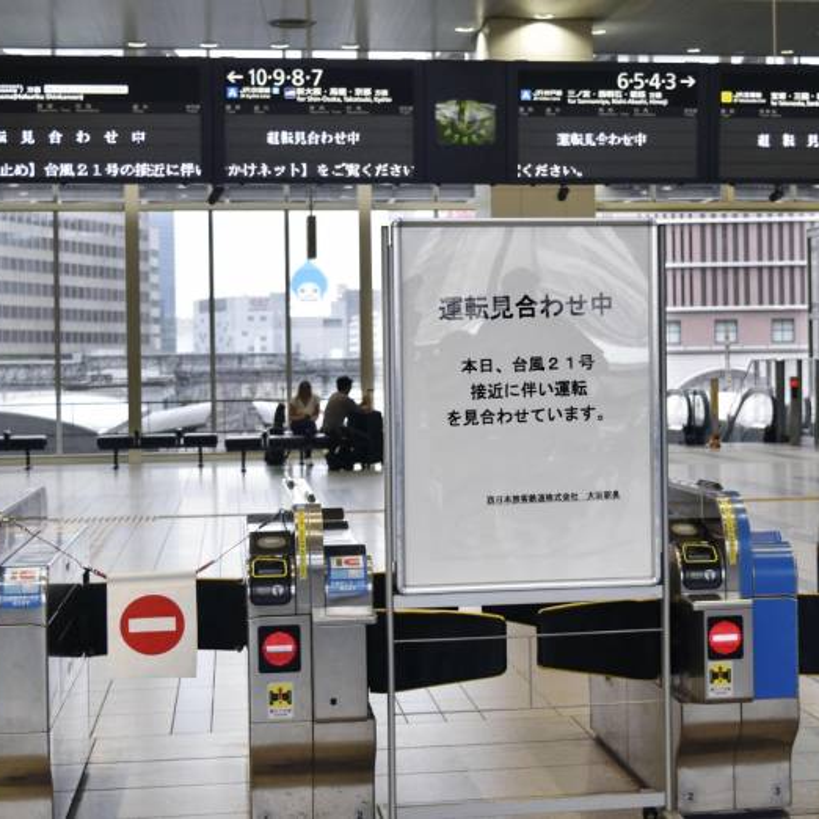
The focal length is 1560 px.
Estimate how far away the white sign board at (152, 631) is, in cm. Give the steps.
Opposite edges: (152, 574), (152, 677)
Actual size: about 29.6 cm
Size in the image = 677 - 574 = 103 px
Distance from the camera = focal length * actual size / size in the image = 1560 * 29.6 / 103 = 448.3 cm
